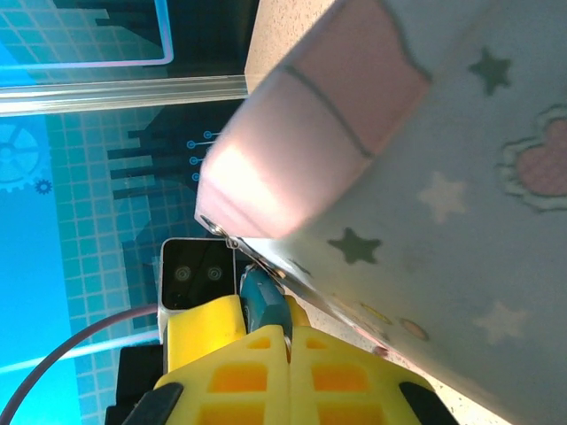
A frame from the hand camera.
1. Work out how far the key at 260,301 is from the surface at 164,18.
61.0cm
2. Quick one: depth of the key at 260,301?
10.2cm
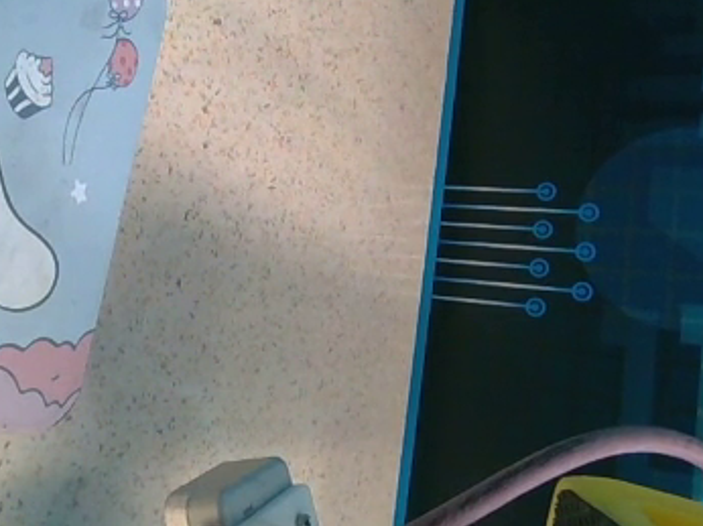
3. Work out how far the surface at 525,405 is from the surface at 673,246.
19.1cm
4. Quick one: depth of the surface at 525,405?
75.5cm
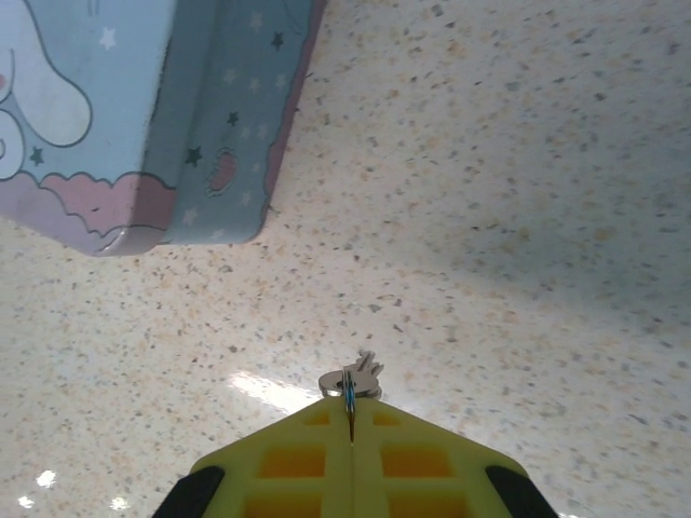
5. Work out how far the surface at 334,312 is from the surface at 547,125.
10.5cm
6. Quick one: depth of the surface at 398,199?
16.3cm
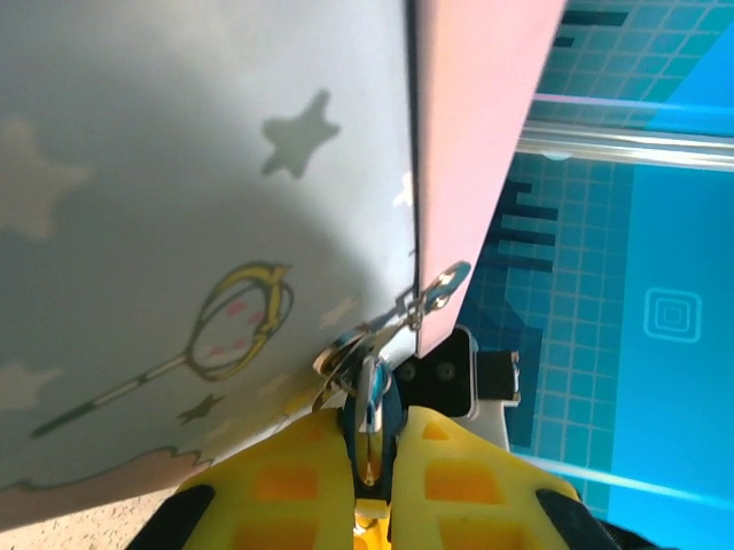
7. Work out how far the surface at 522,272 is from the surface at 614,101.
27.7cm
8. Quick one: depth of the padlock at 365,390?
7.1cm
